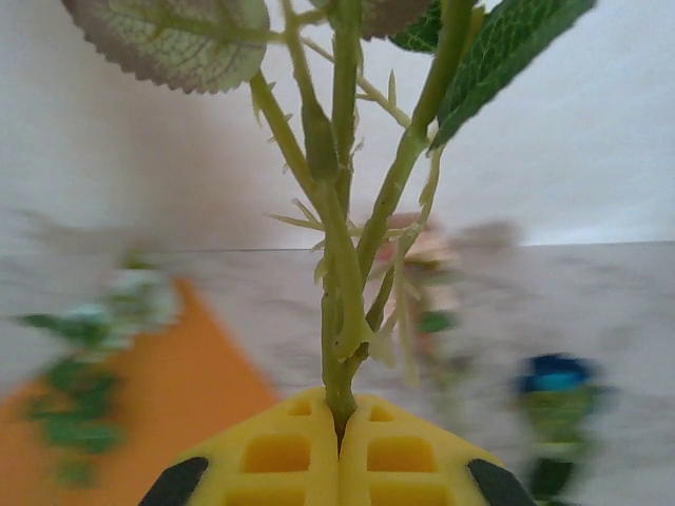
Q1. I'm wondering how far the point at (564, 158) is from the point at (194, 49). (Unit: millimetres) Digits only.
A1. 407

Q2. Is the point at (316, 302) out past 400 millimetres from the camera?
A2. yes

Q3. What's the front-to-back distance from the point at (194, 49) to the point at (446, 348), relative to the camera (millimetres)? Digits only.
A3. 386

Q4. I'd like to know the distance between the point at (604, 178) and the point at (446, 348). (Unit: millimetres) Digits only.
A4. 234

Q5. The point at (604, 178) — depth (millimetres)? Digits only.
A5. 409

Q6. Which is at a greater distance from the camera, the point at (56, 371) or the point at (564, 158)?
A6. point at (56, 371)

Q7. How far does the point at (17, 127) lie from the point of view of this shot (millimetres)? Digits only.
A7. 380

